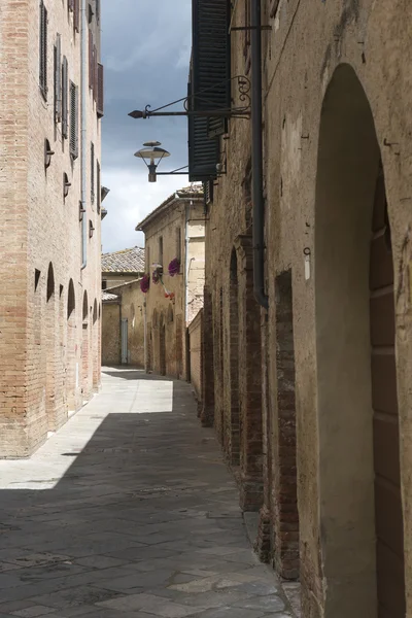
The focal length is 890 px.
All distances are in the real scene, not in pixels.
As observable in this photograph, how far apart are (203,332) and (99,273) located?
36.8 ft

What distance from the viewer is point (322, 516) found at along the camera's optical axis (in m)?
4.25

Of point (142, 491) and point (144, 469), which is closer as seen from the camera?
point (142, 491)

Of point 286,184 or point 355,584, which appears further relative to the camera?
point 286,184

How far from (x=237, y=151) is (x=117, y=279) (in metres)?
43.4

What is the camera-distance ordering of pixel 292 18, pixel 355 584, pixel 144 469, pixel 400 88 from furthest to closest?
1. pixel 144 469
2. pixel 292 18
3. pixel 355 584
4. pixel 400 88

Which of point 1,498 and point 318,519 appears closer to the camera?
point 318,519

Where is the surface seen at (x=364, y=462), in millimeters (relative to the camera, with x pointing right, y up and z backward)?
(747, -727, -4191)

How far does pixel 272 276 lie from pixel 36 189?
769 cm

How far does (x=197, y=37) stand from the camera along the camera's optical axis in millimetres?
11477

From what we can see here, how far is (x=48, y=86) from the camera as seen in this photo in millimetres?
14469

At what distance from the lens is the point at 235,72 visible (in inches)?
421

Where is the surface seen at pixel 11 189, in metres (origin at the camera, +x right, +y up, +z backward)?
(-2.68, 1.66, -12.27)

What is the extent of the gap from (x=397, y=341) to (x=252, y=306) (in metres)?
5.78

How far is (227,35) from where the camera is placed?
36.9 feet

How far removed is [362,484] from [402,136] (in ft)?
6.83

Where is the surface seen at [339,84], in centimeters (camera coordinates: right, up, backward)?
(56, 94, -371)

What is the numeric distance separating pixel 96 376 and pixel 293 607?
71.1 ft

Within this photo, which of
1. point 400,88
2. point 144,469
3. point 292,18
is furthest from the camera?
point 144,469

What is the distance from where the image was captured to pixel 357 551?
4.20 meters

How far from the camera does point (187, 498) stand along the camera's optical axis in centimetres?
922

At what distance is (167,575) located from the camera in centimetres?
619

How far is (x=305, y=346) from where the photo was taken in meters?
4.70
